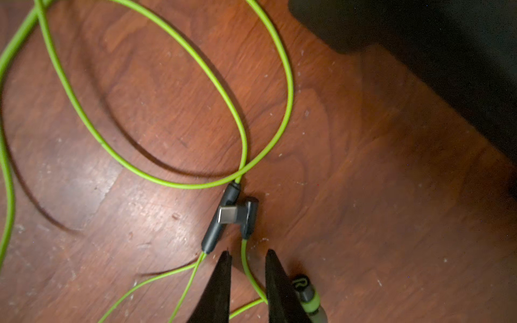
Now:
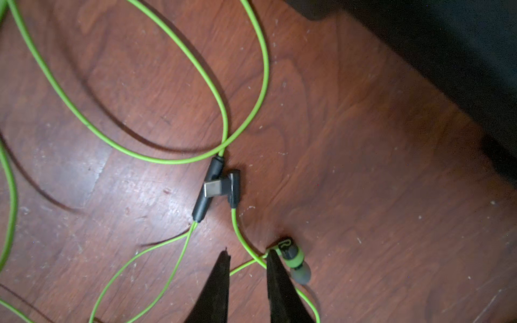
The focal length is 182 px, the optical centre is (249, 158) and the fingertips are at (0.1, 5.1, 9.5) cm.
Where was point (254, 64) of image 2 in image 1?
[277, 91]
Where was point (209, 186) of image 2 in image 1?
[224, 211]
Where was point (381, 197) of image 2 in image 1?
[404, 237]
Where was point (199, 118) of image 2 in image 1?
[216, 142]
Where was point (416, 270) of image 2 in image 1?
[442, 320]
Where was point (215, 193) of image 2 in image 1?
[229, 220]
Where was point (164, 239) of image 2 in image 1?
[167, 269]
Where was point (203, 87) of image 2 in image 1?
[224, 111]
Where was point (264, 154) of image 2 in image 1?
[282, 183]
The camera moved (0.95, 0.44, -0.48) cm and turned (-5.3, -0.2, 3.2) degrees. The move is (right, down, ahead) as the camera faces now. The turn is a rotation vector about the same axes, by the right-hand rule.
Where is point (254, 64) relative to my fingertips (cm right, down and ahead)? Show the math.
Same point in image 1: (277, 91)
Lens distortion: small
Corrected for the turn = (277, 91) rotated by (5.3, 0.2, -3.2) degrees = (274, 70)
Disparity in x = 274 - 254 = 20 px
Pixels from centre = 274 - 249 = 25 px
Depth = (focal length · move right - pixels from centre · move ahead) / disparity = (182 · 0.95 - 25 · (-0.48)) / 20 = (172.9 - (-12)) / 20 = 184.9 / 20 = 9.2 cm
Right of the camera ≈ 0.3 cm
Down from the camera ≈ -4.5 cm
From the fingertips = (right, down, depth) - fingertips = (0.3, -4.5, 9.2) - (0.1, 5.1, 9.5) = (0.2, -9.6, -0.3) cm
Between the fingers? no
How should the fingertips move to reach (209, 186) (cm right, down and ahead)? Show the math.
Same point in image 1: (224, 211)
Lens distortion: small
Corrected for the turn = (224, 211) rotated by (5.3, 0.2, -3.2) degrees = (228, 194)
Disparity in x = 228 - 209 = 19 px
Pixels from centre = 228 - 249 = -21 px
Depth = (focal length · move right - pixels from centre · move ahead) / disparity = (182 · 0.95 - (-21) · (-0.48)) / 19 = (172.9 - 10.08) / 19 = 162.82 / 19 = 8.6 cm
Right of the camera = (x - centre x) · depth / focal length = (209 - 249) · 8.6 / 182 = -1.9 cm
Down from the camera = (y - centre y) · depth / focal length = (186 - 158) · 8.6 / 182 = 1.3 cm
From the fingertips = (right, down, depth) - fingertips = (-1.9, 1.3, 8.6) - (0.1, 5.1, 9.5) = (-2.0, -3.8, -0.9) cm
Between the fingers? no
